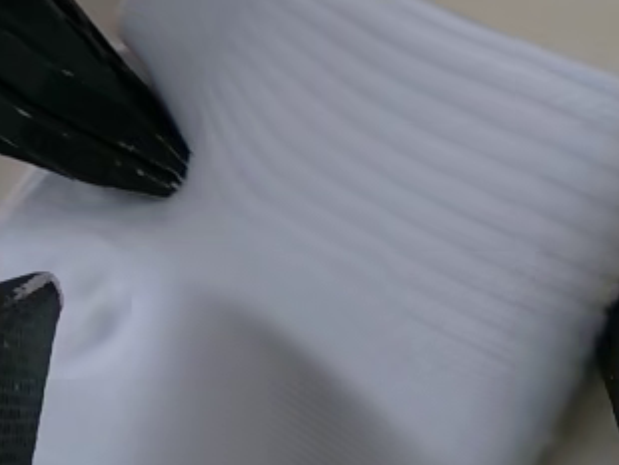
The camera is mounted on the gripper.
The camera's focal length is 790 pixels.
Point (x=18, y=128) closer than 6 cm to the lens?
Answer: no
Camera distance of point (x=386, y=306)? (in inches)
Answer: 4.3 in
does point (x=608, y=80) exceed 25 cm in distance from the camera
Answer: no
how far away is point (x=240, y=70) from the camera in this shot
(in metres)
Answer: 0.140 m
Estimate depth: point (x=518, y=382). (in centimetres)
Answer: 9.8 cm
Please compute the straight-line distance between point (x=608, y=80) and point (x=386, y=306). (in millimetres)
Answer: 42 mm
